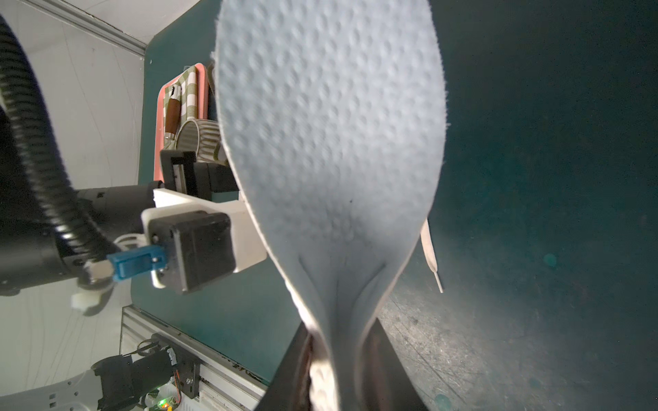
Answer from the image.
point (575, 336) depth (from camera) ... 19.6 centimetres.
depth at point (398, 301) ... 27.2 centimetres.
camera-to-point (531, 386) distance ... 20.7 centimetres.
depth of point (559, 32) ... 21.8 centimetres.
spatial distance point (63, 128) to point (559, 32) ... 97.5 centimetres.
more distant of point (63, 128) / point (415, 377) ... Point (63, 128).
point (482, 186) z distance from camera ... 24.0 centimetres.
3D distance between point (531, 386) and point (415, 377) ... 10.3 centimetres.
